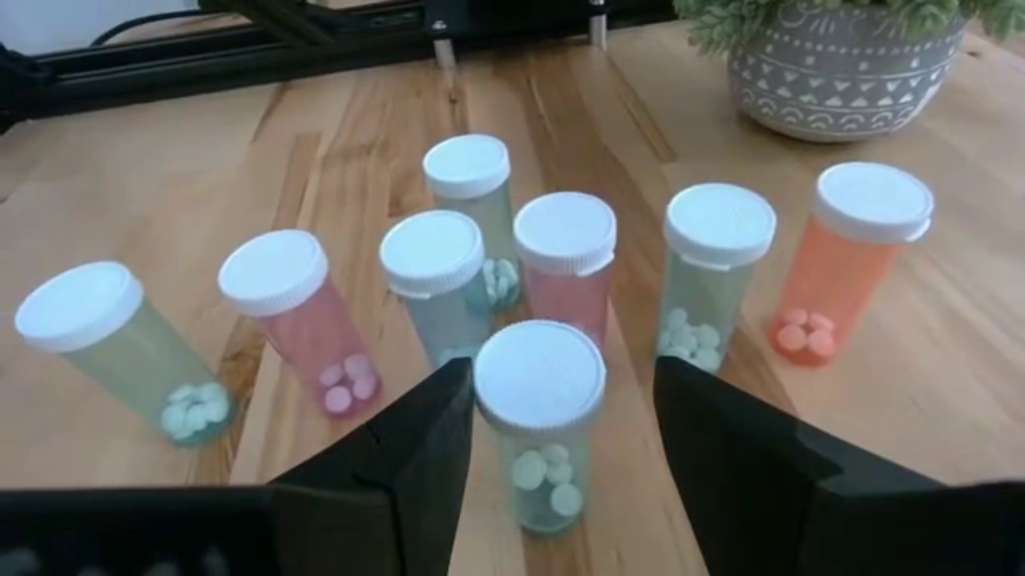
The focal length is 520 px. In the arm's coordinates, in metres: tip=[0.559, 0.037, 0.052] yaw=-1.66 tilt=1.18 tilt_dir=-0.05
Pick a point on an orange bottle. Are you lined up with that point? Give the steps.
Orange bottle: pixel (873, 200)
Where the gripper would land if lowered straight down: (573, 376)
Gap right in the image ≈ 0.079 m
Gap up in the image ≈ 0.042 m
Image right, in the arm's axes = (cos(yaw), sin(yaw)) = (cos(-1.66), sin(-1.66)) = (-0.089, -0.996)
Image up, in the arm's axes = (-sin(yaw), cos(yaw)) = (0.996, -0.089)
Move = gap right * image right + gap up * image up = 0.079 * (-0.089, -0.996) + 0.042 * (0.996, -0.089) = (0.035, -0.082) m
Target = tip + move = (0.559, 0.037) + (0.035, -0.082) = (0.594, -0.045) m
Distance to move = sqrt(0.035^2 + (-0.082)^2) = 0.089 m
Lined up (within 0.02 m)? 0.089 >= 0.02, so no
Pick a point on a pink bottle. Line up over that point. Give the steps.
Pink bottle: pixel (273, 279)
Where the gripper would land if lowered straight down: (573, 376)
Gap right in the image ≈ -0.073 m
Gap up in the image ≈ 0.031 m
Image right, in the arm's axes = (cos(yaw), sin(yaw)) = (cos(-1.66), sin(-1.66)) = (-0.089, -0.996)
Image up, in the arm's axes = (-sin(yaw), cos(yaw)) = (0.996, -0.089)
Move = gap right * image right + gap up * image up = -0.073 * (-0.089, -0.996) + 0.031 * (0.996, -0.089) = (0.037, 0.070) m
Target = tip + move = (0.559, 0.037) + (0.037, 0.070) = (0.596, 0.107) m
Distance to move = sqrt(0.037^2 + 0.070^2) = 0.079 m
Already lined up (within 0.02 m)? 0.079 >= 0.02, so no
